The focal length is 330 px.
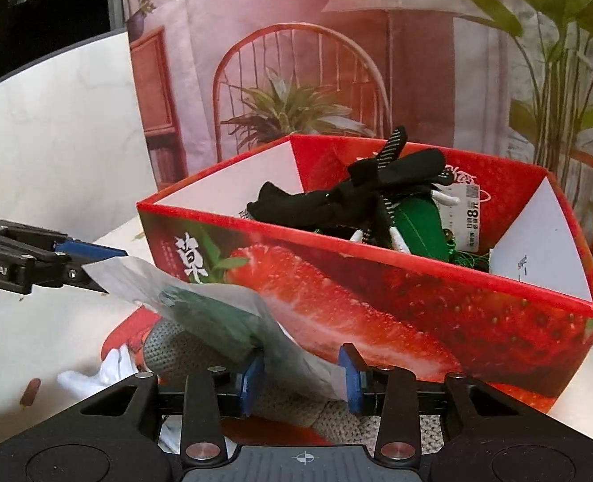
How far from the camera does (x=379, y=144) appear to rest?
349 millimetres

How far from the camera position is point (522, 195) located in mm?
282

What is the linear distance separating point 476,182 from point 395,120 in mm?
296

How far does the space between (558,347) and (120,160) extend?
1.295 metres

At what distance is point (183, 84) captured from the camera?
2.490 feet

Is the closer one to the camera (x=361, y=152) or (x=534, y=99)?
(x=361, y=152)

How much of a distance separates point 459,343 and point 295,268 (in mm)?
93

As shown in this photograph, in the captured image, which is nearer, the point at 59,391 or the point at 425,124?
the point at 59,391

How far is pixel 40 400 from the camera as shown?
0.219 meters

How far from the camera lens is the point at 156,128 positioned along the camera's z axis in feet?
2.913

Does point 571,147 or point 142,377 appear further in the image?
point 571,147

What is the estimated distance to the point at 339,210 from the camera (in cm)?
28.9

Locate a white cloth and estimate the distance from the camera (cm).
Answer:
(94, 378), 24.0 cm

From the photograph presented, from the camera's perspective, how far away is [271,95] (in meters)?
0.655

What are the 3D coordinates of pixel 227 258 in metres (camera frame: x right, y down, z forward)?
(-0.043, 0.010, 0.202)

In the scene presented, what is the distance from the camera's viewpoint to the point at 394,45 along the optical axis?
0.486 metres

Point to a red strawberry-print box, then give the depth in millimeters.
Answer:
(405, 302), 147 millimeters

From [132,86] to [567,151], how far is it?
1272mm

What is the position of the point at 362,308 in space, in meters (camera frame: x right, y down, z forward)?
(0.033, 0.034, 0.163)
